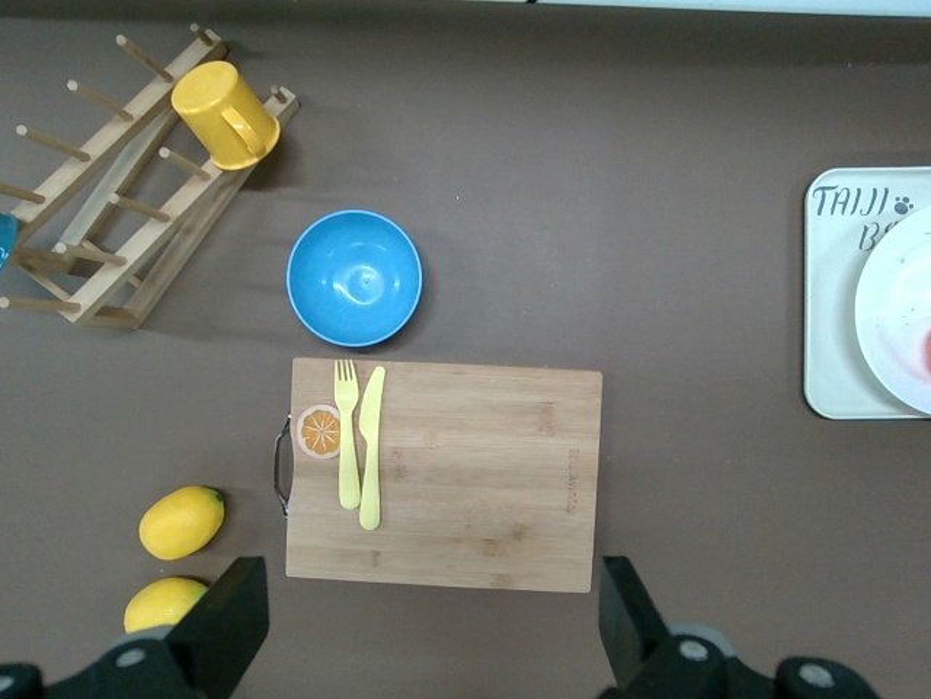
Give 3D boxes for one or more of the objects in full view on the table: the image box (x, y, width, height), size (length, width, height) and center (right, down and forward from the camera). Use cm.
1. yellow lemon: [138, 486, 86, 75], [7.7, 6.1, 5.6], [-28.6, 17.4, 58.4] cm
2. blue bowl: [287, 210, 135, 137], [13.0, 12.9, 4.6], [-11.0, -7.1, 58.3] cm

